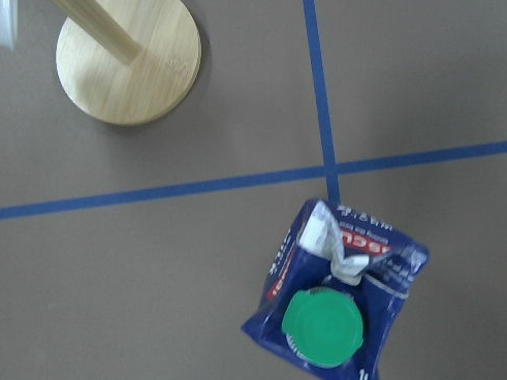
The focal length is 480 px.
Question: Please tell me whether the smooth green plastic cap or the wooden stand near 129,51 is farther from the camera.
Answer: the wooden stand

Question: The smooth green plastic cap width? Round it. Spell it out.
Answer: four centimetres

